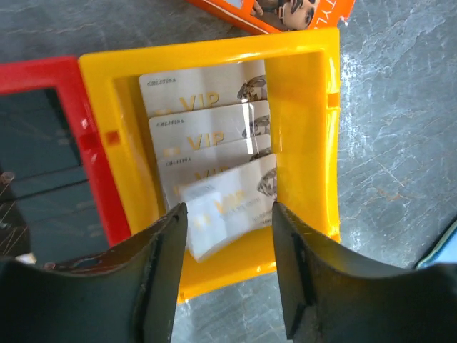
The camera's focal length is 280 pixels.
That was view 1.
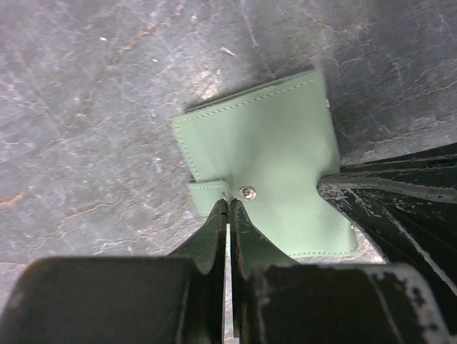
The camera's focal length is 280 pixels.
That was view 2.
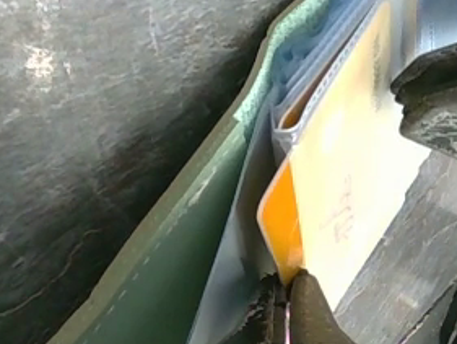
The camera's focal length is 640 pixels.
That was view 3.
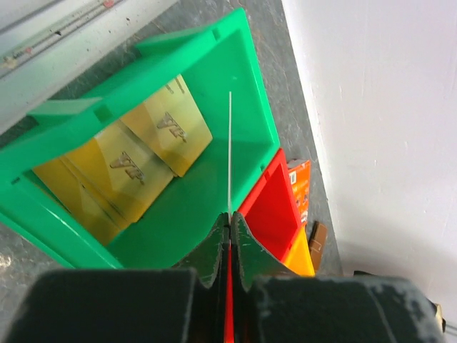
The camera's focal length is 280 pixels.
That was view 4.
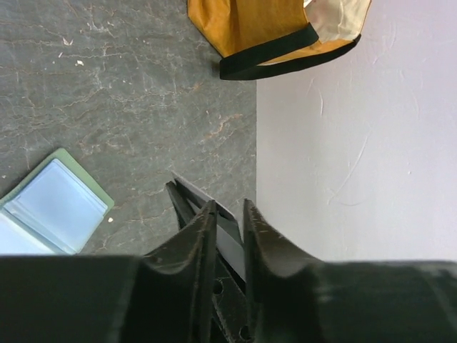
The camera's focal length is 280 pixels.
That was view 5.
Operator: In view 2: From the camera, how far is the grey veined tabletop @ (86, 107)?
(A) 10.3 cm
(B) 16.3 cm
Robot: B
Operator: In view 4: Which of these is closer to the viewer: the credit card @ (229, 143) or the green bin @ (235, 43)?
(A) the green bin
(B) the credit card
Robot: A
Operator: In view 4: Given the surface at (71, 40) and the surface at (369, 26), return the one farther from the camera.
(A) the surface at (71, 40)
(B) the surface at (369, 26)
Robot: B
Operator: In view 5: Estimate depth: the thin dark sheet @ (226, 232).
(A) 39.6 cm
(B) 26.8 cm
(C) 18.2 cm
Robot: C
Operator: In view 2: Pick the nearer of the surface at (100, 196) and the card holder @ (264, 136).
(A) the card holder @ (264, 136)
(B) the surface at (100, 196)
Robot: A
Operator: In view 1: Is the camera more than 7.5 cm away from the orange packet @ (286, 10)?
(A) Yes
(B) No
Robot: A
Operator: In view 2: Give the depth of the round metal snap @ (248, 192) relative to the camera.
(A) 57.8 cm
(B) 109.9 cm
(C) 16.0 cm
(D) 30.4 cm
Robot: C
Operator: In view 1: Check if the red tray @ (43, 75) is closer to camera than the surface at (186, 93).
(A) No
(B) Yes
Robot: B
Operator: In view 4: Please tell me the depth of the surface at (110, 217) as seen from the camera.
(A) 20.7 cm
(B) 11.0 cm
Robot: A
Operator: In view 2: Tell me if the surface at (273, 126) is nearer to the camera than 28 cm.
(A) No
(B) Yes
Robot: B
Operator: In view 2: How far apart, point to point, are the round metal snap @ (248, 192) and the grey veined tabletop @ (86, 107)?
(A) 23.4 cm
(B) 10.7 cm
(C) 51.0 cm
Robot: B
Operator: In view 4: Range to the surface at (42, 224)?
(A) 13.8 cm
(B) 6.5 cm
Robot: A
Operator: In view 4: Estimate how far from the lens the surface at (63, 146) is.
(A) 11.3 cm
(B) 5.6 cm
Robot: A
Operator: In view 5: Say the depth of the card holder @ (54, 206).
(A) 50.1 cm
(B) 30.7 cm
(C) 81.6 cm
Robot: B
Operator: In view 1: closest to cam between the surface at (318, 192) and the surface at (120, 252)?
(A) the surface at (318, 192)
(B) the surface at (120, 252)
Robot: B
